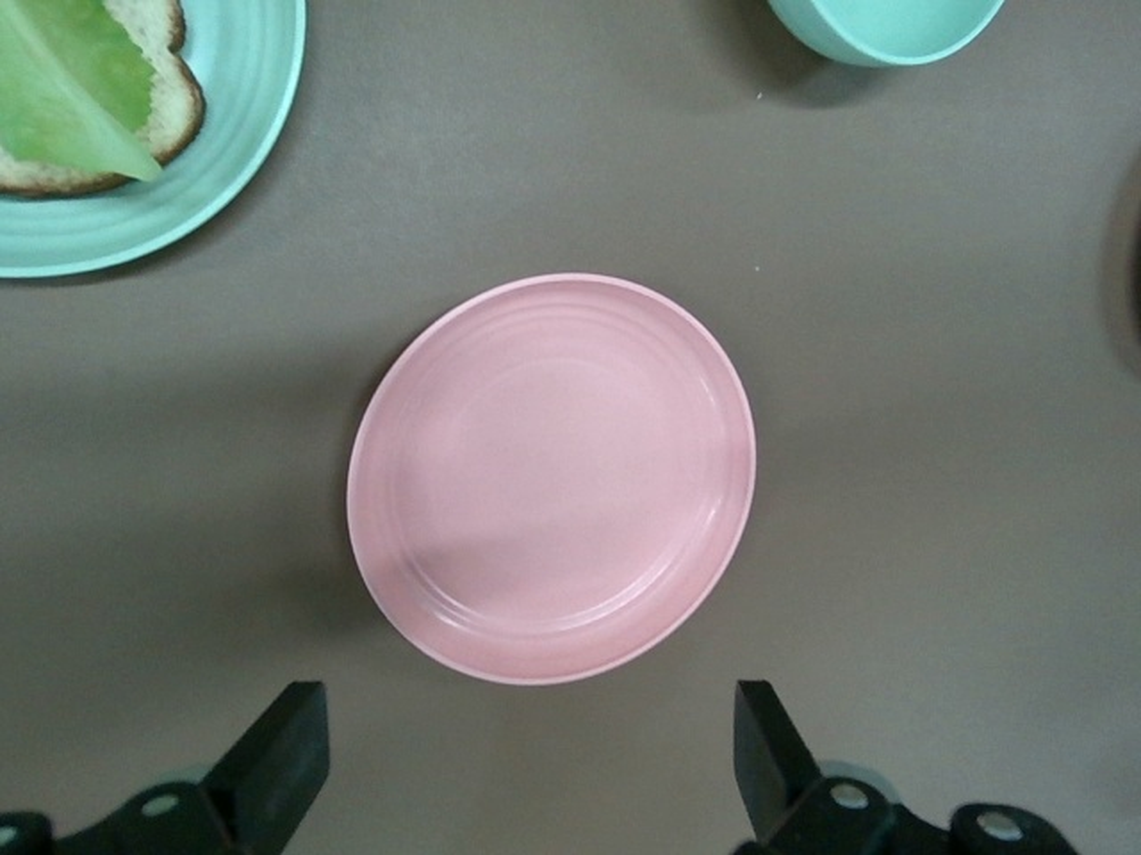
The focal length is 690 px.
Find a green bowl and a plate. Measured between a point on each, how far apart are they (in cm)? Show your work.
Green bowl: pixel (913, 27), depth ~ 32.0 cm
Plate: pixel (553, 467), depth ~ 34.0 cm
Gap in the image plane ~ 26.7 cm
Depth gap = 34.0 - 32.0 = 2.0 cm
Total distance = sqrt(gap in the image plane**2 + depth gap**2) = sqrt(26.7**2 + 2.0**2) = 26.8 cm
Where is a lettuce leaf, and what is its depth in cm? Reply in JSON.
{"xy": [77, 75], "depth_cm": 20.7}
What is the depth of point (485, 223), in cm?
30.5
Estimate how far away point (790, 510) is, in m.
0.40
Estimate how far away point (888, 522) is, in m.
0.43
